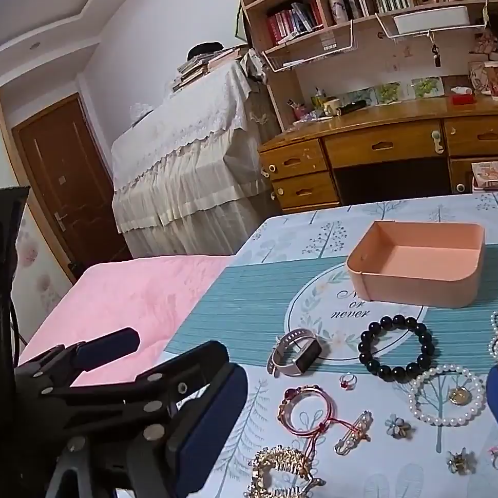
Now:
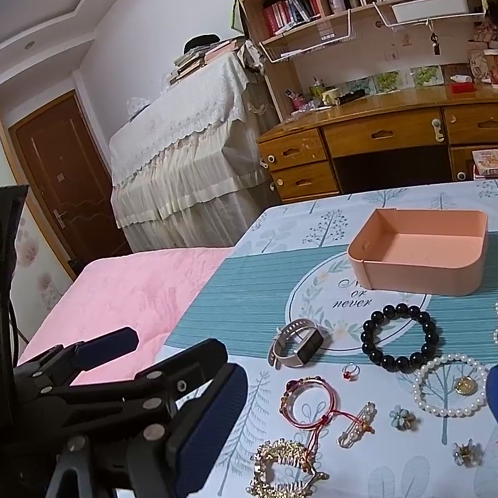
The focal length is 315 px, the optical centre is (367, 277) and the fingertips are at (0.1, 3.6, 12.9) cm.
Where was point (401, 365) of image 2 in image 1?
[397, 375]
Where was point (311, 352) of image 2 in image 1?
[310, 361]
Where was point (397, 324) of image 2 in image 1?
[393, 335]
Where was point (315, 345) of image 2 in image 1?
[314, 355]
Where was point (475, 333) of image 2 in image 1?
[470, 344]
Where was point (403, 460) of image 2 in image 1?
[398, 468]
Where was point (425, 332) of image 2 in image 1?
[421, 343]
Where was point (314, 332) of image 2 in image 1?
[313, 342]
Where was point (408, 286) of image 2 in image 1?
[406, 298]
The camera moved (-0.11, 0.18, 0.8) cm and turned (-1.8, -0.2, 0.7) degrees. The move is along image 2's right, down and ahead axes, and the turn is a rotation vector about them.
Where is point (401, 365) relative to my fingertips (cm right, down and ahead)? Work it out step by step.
In image 1: (397, 375)
Lens distortion: small
Corrected for the turn = (397, 375) rotated by (1.8, 0.2, -0.7) degrees = (399, 364)
Shift in x = 399 - 401 = -2 px, too small to triangulate
Depth ≈ 30.9 cm
Right of the camera ≈ 3.5 cm
Down from the camera ≈ 8.9 cm
Offset = (right, down, depth) - fingertips = (3.5, 8.9, 30.9) - (0.1, 3.6, 12.9) = (3.4, 5.3, 18.0) cm
Between the fingers? no
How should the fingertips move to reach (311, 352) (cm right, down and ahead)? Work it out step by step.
In image 1: (310, 361)
Lens distortion: small
Corrected for the turn = (310, 361) rotated by (1.8, 0.2, -0.7) degrees = (313, 351)
Shift in x = 313 - 311 = 2 px, too small to triangulate
Depth ≈ 35.7 cm
Right of the camera ≈ -6.5 cm
Down from the camera ≈ 8.7 cm
Offset = (right, down, depth) - fingertips = (-6.5, 8.7, 35.7) - (0.1, 3.6, 12.9) = (-6.6, 5.1, 22.8) cm
Between the fingers? no
